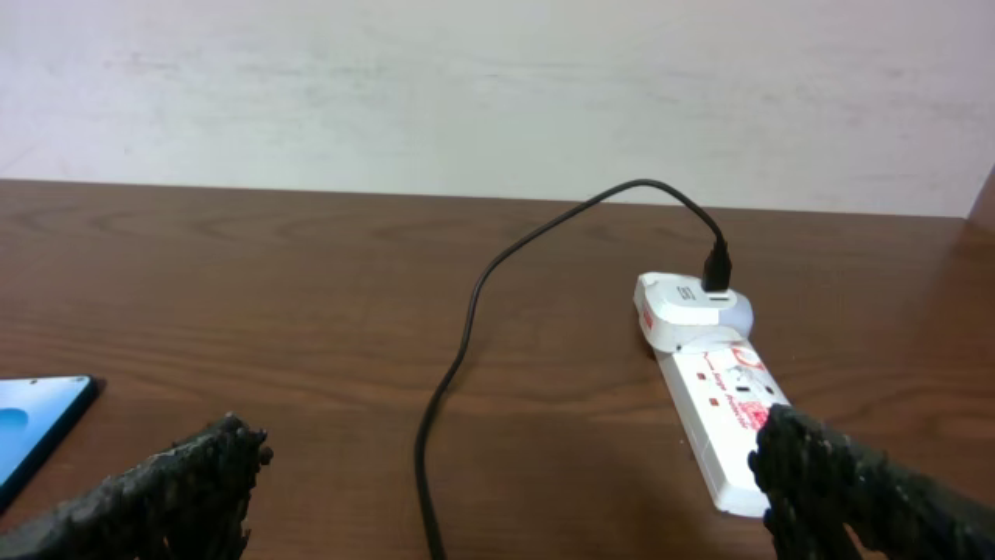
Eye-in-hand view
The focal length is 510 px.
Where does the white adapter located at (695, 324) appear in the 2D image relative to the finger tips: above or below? above
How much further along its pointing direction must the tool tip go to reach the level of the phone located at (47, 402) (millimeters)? approximately 177 mm
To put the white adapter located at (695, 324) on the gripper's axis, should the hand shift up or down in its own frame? down
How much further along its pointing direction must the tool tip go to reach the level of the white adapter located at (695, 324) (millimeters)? approximately 213 mm
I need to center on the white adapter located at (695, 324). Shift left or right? right
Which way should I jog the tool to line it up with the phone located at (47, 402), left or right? left
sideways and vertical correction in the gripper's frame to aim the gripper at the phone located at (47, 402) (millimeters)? left by 278 mm, then down by 128 mm
